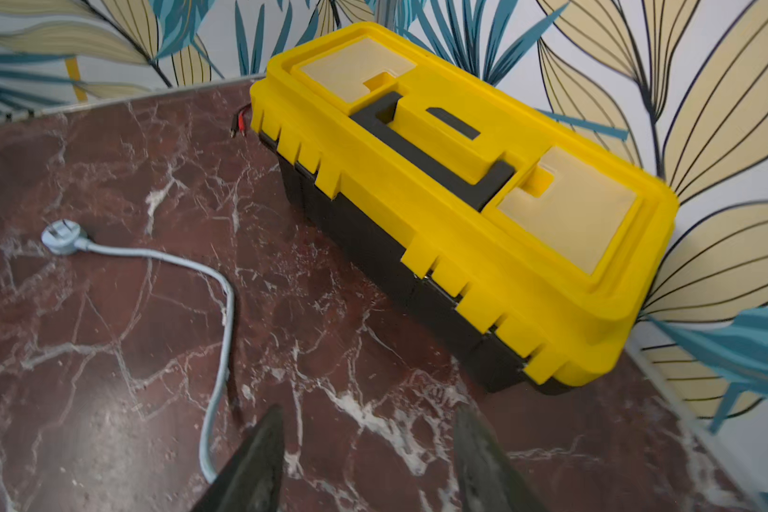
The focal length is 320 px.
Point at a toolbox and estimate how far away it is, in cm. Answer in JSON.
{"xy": [460, 205], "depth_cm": 21.3}
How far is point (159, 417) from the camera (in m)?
0.290
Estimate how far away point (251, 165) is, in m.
0.467
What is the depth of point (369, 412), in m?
0.305
